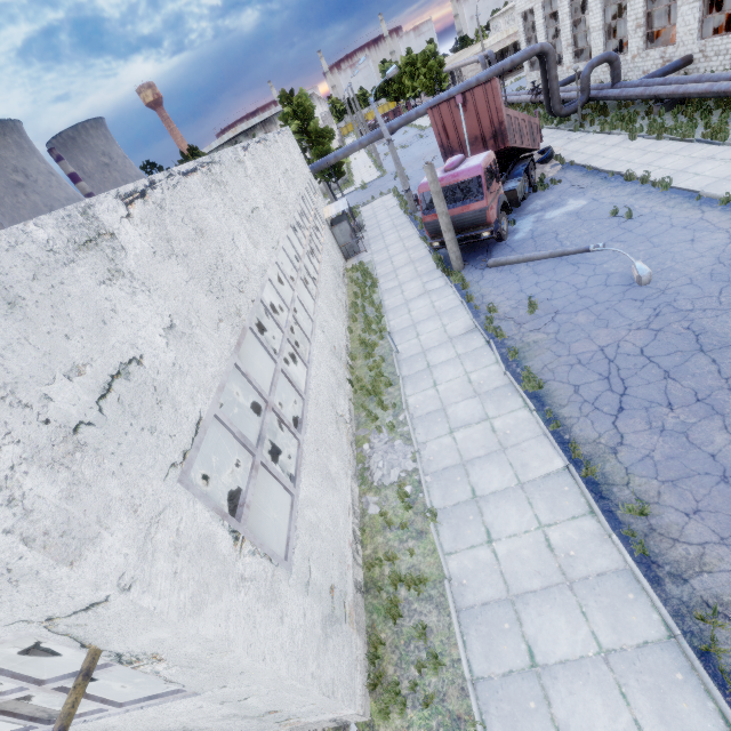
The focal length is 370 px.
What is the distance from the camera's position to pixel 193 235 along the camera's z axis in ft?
21.8

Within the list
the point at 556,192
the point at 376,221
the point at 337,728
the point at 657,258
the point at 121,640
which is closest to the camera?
the point at 121,640

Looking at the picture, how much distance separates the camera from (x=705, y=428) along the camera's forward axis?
715 centimetres

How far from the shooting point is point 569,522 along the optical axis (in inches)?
273

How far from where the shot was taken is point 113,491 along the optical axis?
3.42 meters

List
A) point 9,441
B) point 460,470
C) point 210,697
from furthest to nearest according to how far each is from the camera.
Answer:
point 460,470, point 210,697, point 9,441

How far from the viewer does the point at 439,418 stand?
1027 cm

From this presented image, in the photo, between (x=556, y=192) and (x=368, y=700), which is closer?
(x=368, y=700)

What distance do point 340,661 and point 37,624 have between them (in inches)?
170

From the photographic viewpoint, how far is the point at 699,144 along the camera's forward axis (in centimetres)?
1566

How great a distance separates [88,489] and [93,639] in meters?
1.67

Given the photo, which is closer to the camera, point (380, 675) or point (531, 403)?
point (380, 675)

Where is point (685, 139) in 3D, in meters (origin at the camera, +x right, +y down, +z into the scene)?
(14.27, -10.05, 16.28)

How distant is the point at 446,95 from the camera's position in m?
23.4

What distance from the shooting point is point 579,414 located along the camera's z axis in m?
8.53

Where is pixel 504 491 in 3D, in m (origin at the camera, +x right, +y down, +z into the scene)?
(3.00, 2.73, 7.91)

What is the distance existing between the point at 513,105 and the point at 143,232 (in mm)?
44128

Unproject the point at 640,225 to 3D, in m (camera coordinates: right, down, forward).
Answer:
(9.83, -5.01, 13.09)

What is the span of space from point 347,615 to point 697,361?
9.23 metres

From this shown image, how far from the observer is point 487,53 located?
129ft

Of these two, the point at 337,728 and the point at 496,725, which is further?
the point at 337,728

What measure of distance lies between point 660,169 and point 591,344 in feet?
37.4

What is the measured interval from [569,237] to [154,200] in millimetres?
14583
